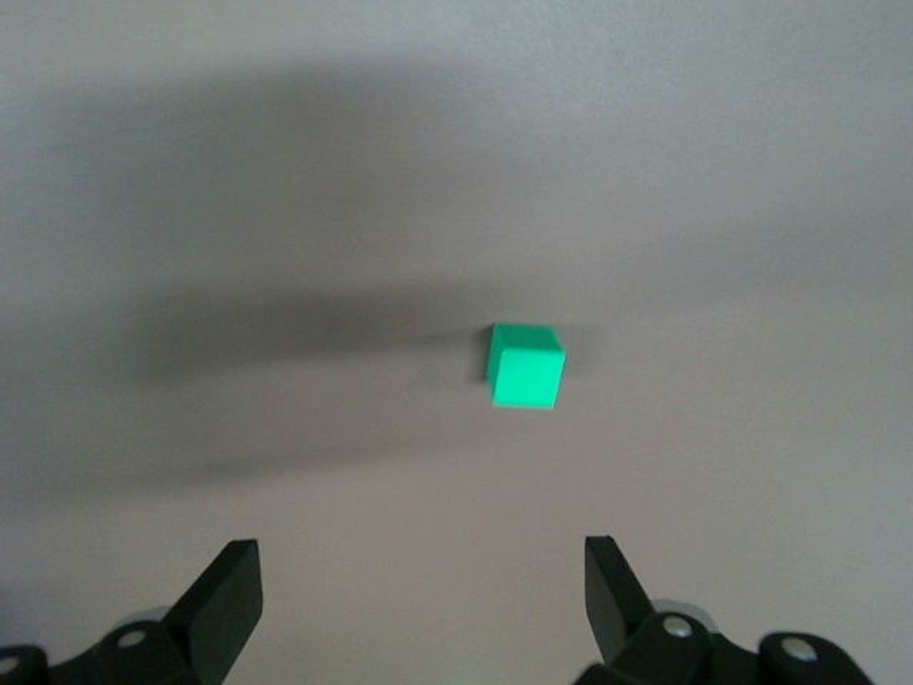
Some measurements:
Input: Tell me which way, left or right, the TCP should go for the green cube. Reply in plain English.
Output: Right.
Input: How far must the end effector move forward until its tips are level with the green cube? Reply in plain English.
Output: The green cube: 14.2 cm.
